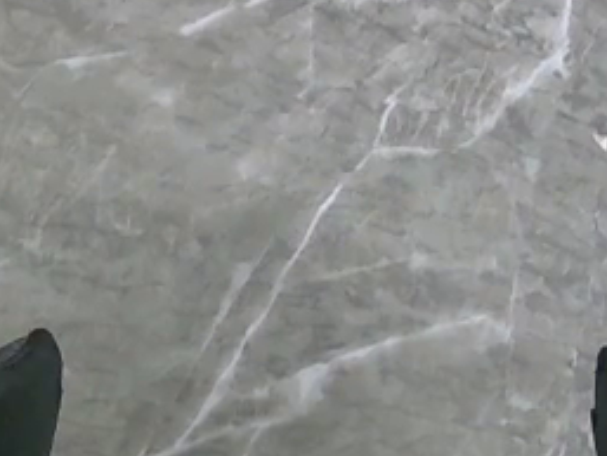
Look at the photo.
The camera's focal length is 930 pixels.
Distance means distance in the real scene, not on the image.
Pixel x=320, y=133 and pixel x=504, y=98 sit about 9.3cm from each other.
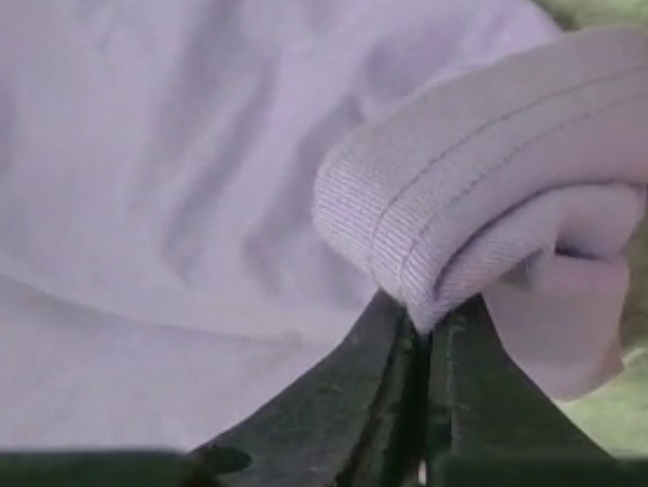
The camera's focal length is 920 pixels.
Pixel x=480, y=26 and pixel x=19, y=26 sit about 16.9cm from each other.
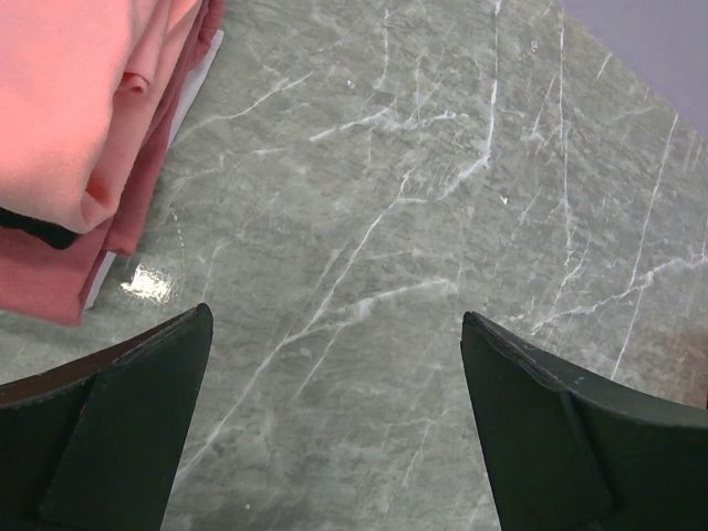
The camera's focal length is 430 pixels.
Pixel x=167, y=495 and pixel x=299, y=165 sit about 24.1cm from each other.
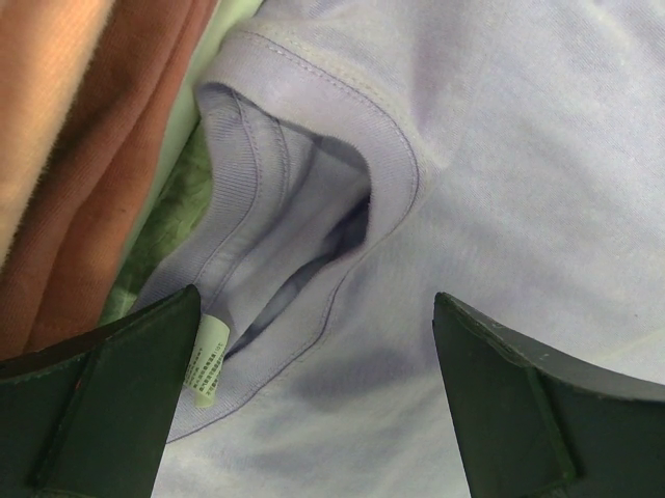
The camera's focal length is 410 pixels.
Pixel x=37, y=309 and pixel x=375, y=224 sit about 10.7cm from each other.
